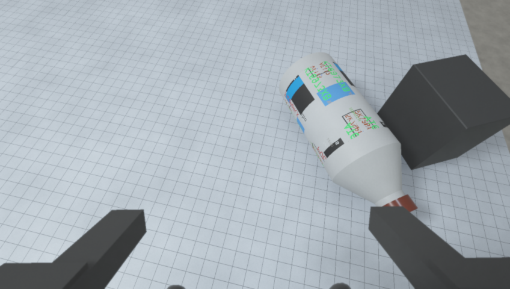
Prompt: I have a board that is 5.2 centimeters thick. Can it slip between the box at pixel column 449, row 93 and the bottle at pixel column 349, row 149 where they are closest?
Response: no

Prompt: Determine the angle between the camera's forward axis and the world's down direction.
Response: 30 degrees

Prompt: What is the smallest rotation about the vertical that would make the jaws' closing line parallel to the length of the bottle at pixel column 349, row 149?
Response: 68 degrees

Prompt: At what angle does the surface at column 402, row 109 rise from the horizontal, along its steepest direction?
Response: 90 degrees

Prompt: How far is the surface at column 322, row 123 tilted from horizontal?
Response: 52 degrees

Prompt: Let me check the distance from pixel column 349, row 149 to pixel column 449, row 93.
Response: 10.6 centimeters

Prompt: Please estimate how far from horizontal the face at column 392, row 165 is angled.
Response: 34 degrees

